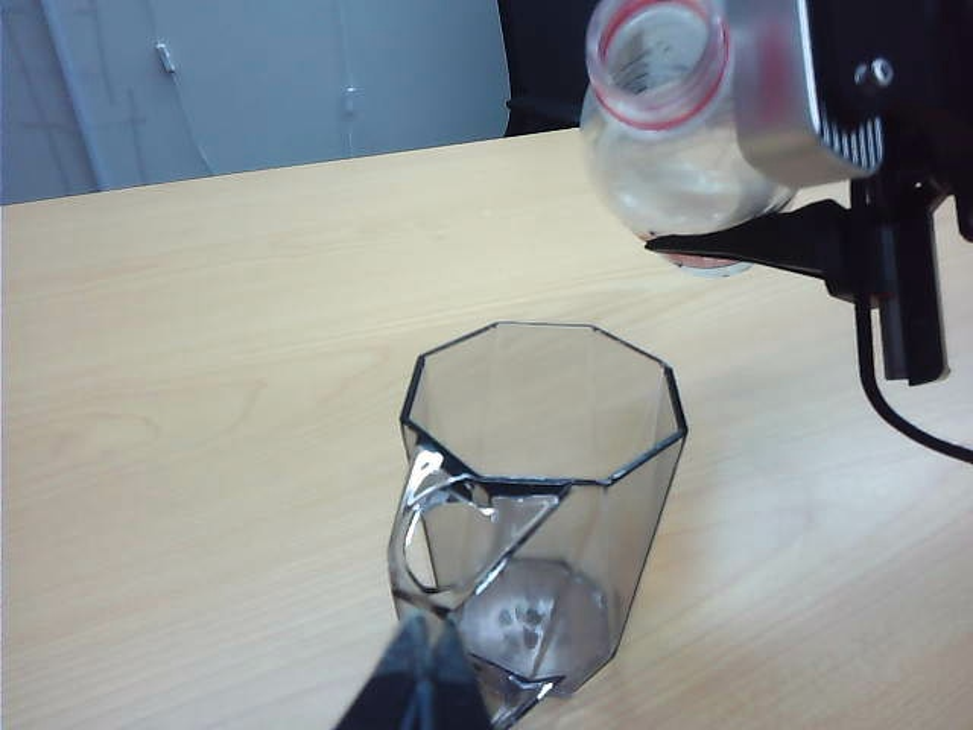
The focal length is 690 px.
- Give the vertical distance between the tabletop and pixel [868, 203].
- 14.2 centimetres
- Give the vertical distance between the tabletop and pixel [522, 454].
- 5.4 centimetres
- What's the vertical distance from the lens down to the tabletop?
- 21.6 centimetres
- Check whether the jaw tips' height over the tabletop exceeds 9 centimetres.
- Yes
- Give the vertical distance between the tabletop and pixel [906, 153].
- 16.0 centimetres
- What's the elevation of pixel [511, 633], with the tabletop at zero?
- 4.2 centimetres
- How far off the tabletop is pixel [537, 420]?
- 6.8 centimetres
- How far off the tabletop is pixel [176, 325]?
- 0.0 centimetres
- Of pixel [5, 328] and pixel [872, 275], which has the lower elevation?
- Pixel [5, 328]
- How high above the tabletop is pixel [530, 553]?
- 8.2 centimetres
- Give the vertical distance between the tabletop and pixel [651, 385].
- 9.6 centimetres
